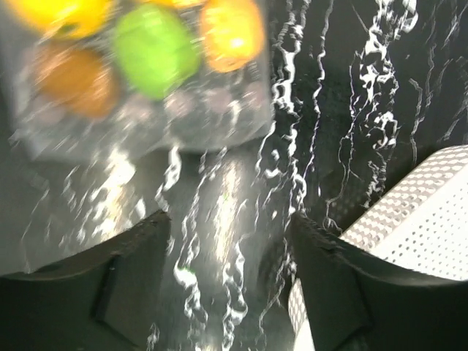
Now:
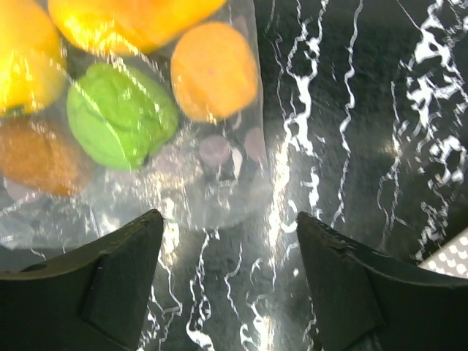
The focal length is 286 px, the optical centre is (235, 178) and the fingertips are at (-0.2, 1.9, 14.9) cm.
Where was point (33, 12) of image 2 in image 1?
out of view
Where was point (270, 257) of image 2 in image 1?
[254, 199]
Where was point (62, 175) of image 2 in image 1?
[95, 95]
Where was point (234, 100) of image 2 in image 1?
[244, 52]
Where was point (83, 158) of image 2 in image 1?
[117, 81]
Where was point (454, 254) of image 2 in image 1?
[391, 204]
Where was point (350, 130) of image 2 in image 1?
[320, 97]
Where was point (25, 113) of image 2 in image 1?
[77, 35]
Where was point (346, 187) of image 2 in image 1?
[316, 142]
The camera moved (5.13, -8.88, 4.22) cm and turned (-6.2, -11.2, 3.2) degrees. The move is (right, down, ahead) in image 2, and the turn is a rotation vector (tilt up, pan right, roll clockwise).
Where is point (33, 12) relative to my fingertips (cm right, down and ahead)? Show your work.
Match in image 1: out of view, so can't triangulate
Depth by eye ~ 16.4 cm
Right of the camera = (x - centre x) * depth / focal length = (33 - 235) * 16.4 / 286 = -11.6 cm
Down from the camera = (y - centre y) * depth / focal length = (12 - 178) * 16.4 / 286 = -9.5 cm
Offset = (right, down, depth) - fingertips = (-11.6, -9.5, 16.4) - (-0.2, 1.9, 14.9) = (-11.4, -11.4, 1.5) cm
Between the fingers? no
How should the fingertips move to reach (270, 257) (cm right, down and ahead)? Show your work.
Match in image 1: (254, 199)
Lens distortion: small
Corrected for the turn = (254, 199) rotated by (6.2, 11.2, -3.2) degrees = (312, 165)
Parallax in y = 165 - 257 = -92 px
Pixels from centre = 165 - 178 = -13 px
Depth = (focal length * move down - pixels from centre * move ahead) / parallax = (286 * (-8.88) - (-13) * 4.22) / (-92) = (-2539.68 - (-54.86)) / (-92) = -2484.82 / (-92) = 27.0 cm
Right of the camera = (x - centre x) * depth / focal length = (270 - 235) * 27.0 / 286 = 3.3 cm
Down from the camera = (y - centre y) * depth / focal length = (257 - 178) * 27.0 / 286 = 7.5 cm
Offset = (right, down, depth) - fingertips = (3.3, 7.5, 27.0) - (-0.2, 1.9, 14.9) = (3.5, 5.6, 12.1) cm
Between the fingers? no
